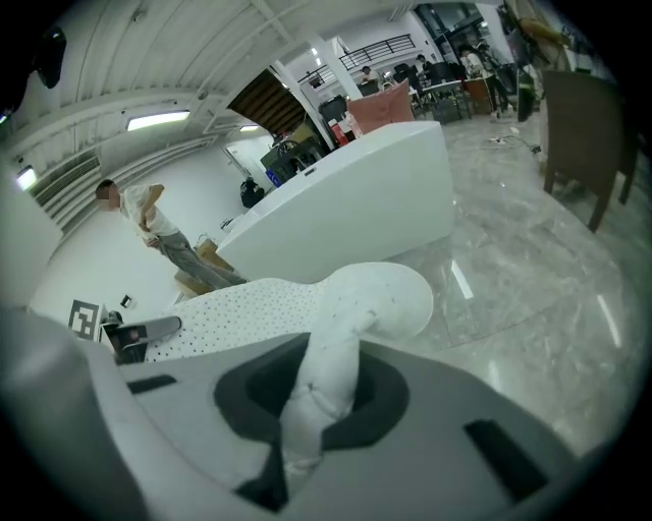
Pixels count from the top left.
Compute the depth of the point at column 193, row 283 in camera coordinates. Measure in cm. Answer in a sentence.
The point at column 193, row 283 sits 190.6 centimeters from the camera.

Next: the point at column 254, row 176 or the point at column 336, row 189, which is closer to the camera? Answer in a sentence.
When the point at column 254, row 176 and the point at column 336, row 189 are compared by distance to the camera, the closer is the point at column 336, row 189.

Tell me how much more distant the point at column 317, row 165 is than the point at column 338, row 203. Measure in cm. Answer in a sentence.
The depth of the point at column 317, row 165 exceeds that of the point at column 338, row 203 by 40.2 centimeters.

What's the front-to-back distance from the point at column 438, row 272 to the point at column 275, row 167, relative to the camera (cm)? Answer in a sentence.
Depth-wise, the point at column 275, row 167 exceeds the point at column 438, row 272 by 201.1 centimeters.

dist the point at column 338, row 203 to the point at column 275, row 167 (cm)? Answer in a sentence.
The point at column 338, row 203 and the point at column 275, row 167 are 269.4 centimeters apart.

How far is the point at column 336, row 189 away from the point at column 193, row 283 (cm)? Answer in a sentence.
The point at column 336, row 189 and the point at column 193, row 283 are 246.5 centimeters apart.

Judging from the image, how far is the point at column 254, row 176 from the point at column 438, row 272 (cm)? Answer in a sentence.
The Euclidean distance from the point at column 254, row 176 to the point at column 438, row 272 measures 515.6 centimeters.

